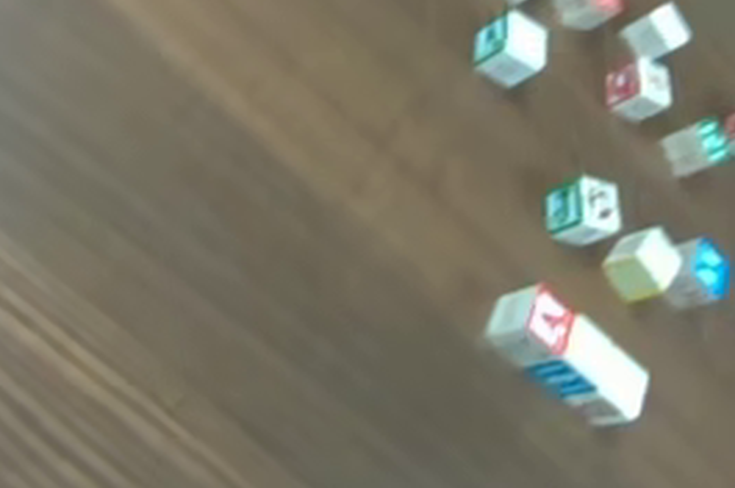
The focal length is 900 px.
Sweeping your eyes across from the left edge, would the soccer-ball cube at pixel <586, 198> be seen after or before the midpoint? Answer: after
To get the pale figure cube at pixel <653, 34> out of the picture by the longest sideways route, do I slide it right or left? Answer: left
